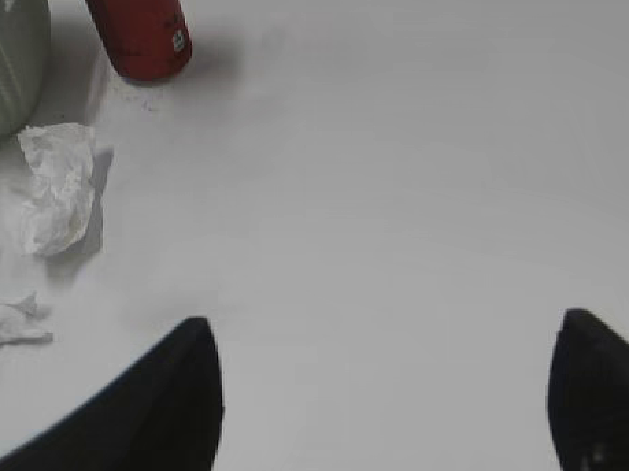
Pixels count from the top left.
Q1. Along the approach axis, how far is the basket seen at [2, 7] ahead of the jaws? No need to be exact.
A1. 12 inches

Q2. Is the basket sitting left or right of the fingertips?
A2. left

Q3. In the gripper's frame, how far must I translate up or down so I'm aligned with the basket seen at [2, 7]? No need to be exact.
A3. up: 1 inch

